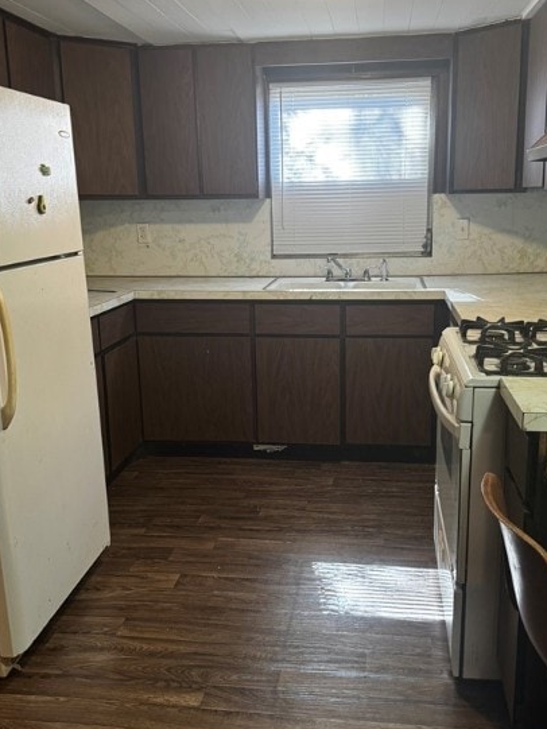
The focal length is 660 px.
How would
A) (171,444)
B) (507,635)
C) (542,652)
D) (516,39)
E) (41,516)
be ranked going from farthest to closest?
(171,444) → (516,39) → (41,516) → (507,635) → (542,652)

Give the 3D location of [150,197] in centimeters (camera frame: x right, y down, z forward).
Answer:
(-66, -90, 359)

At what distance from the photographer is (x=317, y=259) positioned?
3769 mm

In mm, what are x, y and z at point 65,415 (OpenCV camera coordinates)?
(-687, 169, 2249)

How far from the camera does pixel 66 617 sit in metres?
2.27

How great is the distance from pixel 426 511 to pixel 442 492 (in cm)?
68

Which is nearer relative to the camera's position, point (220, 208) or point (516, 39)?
point (516, 39)

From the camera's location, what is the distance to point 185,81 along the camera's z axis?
135 inches

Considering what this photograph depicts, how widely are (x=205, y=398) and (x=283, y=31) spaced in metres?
1.86

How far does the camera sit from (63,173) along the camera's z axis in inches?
86.5

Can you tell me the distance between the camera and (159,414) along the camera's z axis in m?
3.54

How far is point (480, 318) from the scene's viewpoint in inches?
89.1

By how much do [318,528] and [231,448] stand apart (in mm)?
944

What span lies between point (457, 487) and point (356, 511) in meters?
1.12

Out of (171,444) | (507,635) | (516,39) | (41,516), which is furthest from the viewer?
(171,444)

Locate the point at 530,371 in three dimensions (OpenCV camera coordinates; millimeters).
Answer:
(666, 18, 1679)

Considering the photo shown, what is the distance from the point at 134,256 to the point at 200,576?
2.12 meters

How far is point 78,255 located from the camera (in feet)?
7.63

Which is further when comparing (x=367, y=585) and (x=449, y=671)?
(x=367, y=585)

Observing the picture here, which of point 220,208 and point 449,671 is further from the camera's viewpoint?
point 220,208

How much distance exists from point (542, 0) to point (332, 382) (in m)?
1.92

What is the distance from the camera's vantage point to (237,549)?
2.64 m

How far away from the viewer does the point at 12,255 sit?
192 centimetres
